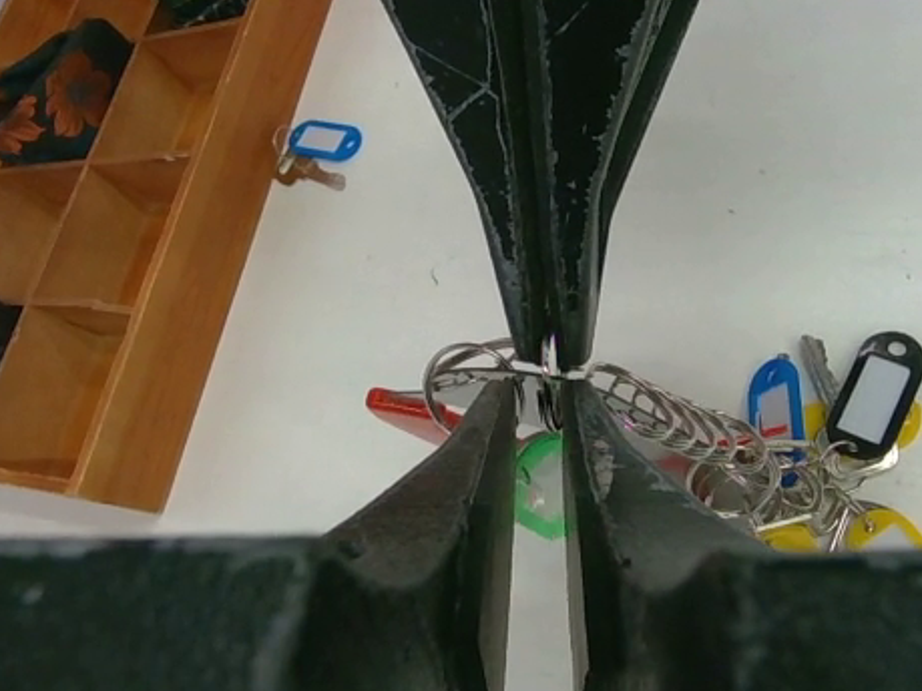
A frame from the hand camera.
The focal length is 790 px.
Operator: which way to nudge the arm for the brown wooden compartment tray near (119, 246), left or right
Robot: left
Operator: If the hand keeps moving straight where it points, how far until the fingertips are level with the brown wooden compartment tray near (119, 246)?
Robot: 222 millimeters
